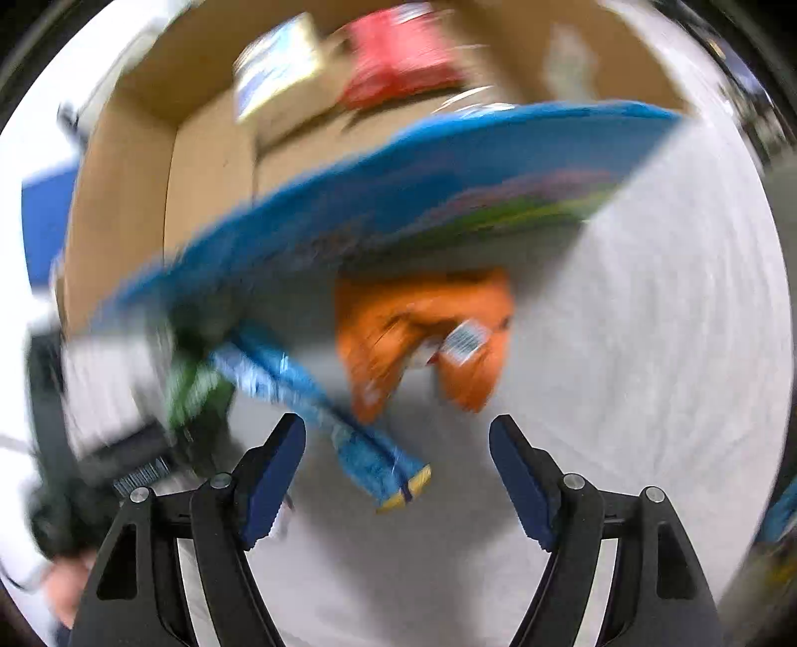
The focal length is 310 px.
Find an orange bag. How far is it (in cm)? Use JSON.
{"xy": [423, 334], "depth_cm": 12.4}
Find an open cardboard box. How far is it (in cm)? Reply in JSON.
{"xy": [199, 165], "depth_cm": 18.5}
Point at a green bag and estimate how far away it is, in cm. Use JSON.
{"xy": [191, 392], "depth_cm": 17.5}
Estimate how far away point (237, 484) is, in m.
0.066
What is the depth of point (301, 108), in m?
0.154
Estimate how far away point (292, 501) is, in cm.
17.4
